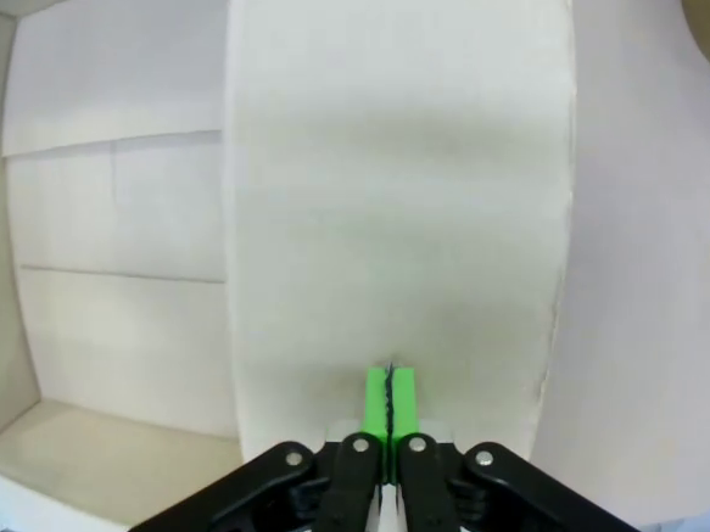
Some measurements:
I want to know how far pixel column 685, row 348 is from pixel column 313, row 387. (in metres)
0.282 meters
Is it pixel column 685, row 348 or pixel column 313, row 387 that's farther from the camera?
pixel column 685, row 348
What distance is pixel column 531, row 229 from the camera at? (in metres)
0.154 meters
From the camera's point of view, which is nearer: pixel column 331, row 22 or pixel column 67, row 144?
pixel column 331, row 22
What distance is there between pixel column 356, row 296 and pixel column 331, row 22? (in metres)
0.106 meters
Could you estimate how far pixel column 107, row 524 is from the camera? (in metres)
0.209 meters
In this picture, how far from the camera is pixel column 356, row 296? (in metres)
0.168 meters
